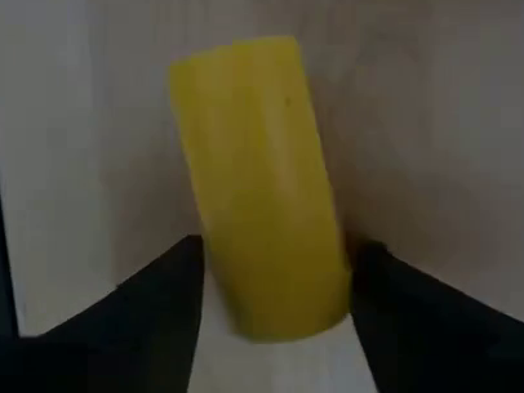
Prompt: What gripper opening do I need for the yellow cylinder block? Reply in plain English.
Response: About 2.9 cm, judging by the image.

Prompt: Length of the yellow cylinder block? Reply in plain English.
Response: Maybe 6.4 cm.

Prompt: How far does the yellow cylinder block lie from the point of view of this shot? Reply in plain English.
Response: Depth: 8.6 cm.

